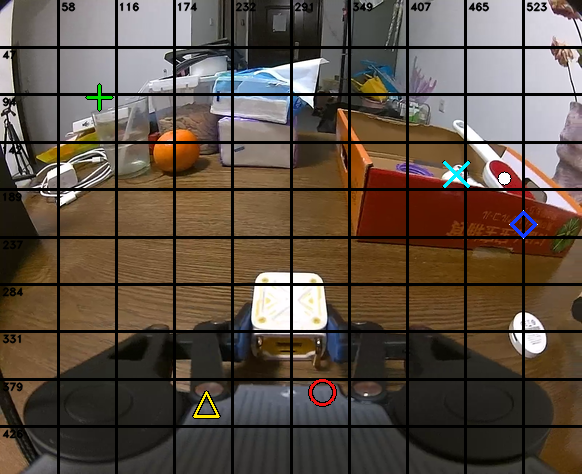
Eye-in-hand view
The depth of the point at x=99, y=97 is 206.7 cm.
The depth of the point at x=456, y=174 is 31.5 cm.
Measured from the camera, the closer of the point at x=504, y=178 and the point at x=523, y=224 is the point at x=523, y=224.
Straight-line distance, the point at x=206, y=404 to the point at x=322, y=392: 2.8 cm.
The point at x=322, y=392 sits 5.8 cm from the camera.
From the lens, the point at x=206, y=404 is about 5.3 cm away.
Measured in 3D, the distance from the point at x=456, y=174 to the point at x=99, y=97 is 322.1 cm.
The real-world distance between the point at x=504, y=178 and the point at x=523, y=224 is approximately 10.8 cm.
